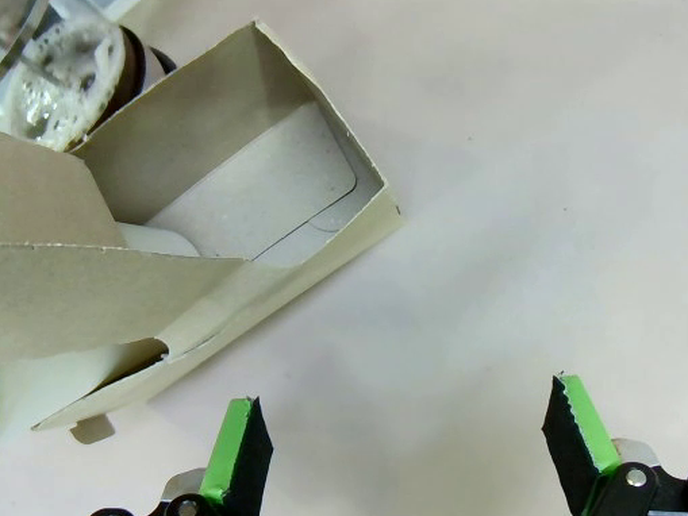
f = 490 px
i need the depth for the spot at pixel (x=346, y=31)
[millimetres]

260 millimetres

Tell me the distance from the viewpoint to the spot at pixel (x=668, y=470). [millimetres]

201 millimetres

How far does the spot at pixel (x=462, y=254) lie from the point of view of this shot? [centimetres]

23.6 centimetres

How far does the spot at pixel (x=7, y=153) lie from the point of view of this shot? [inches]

4.8 inches

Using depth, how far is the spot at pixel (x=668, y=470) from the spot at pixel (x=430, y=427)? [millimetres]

134 millimetres

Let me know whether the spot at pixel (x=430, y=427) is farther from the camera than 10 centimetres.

yes

